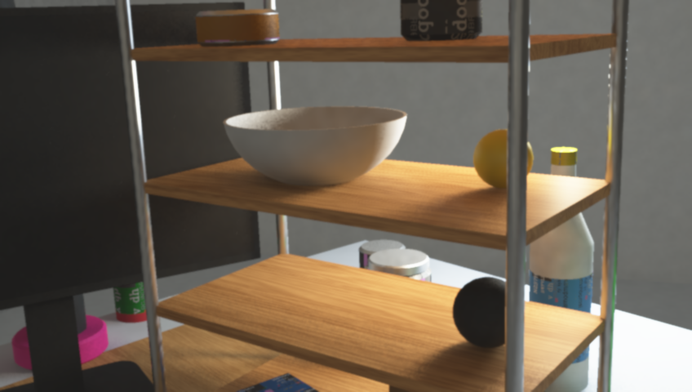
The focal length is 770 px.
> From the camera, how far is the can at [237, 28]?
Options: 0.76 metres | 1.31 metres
0.76 metres
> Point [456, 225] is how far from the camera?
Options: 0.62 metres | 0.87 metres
0.62 metres
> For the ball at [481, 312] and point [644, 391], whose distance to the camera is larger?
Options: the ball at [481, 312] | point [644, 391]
point [644, 391]
